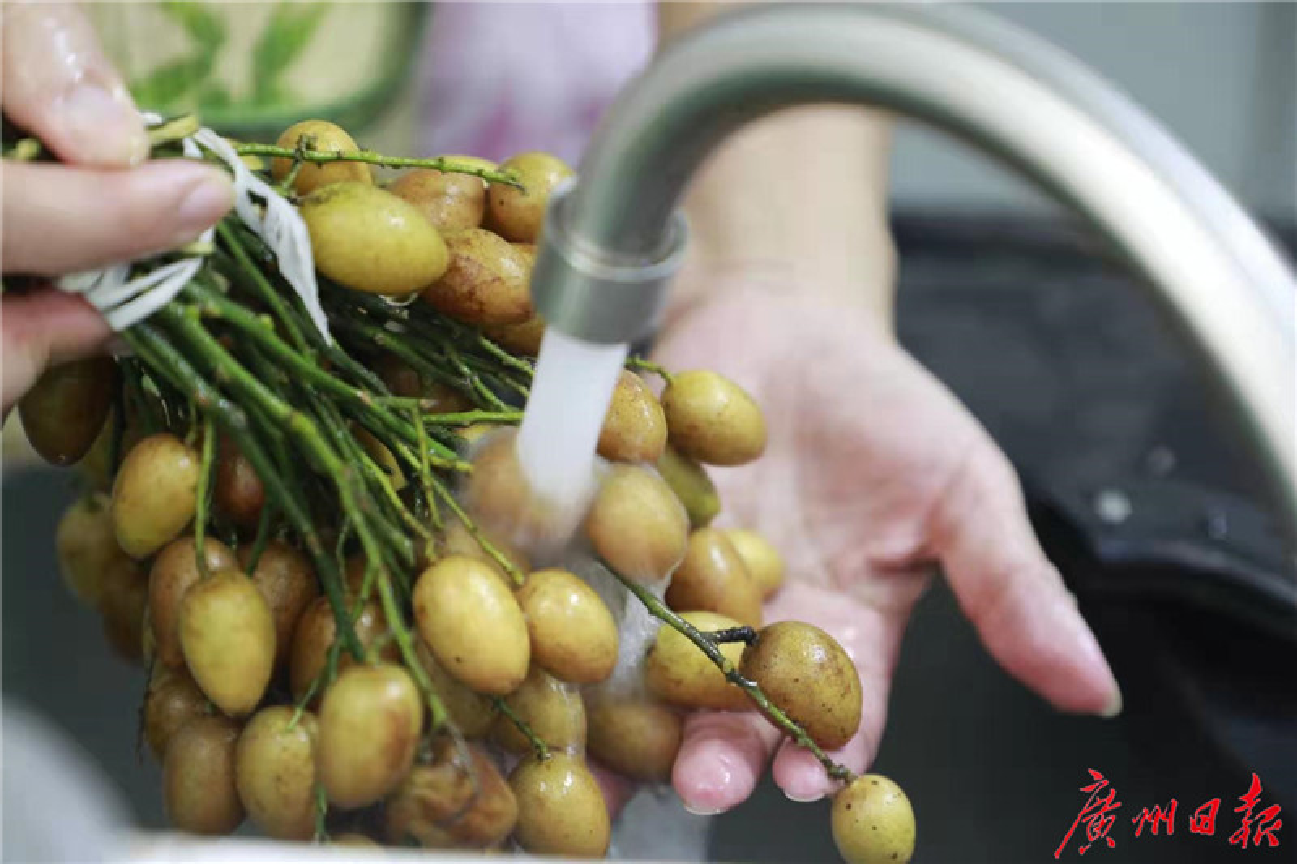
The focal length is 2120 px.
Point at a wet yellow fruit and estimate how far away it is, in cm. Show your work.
Location: (372, 240)
Opposite edges: (302, 205), (443, 273)
Apparent span = √((443 - 302)² + (273 - 205)²) = 157 px
Physical span ≈ 3.1 cm
Distance = focal length × physical span / apparent span = 2120 × 3.1 / 157 = 41.9 cm
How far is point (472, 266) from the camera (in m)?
0.435
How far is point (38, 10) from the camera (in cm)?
42.7
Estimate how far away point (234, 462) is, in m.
0.425
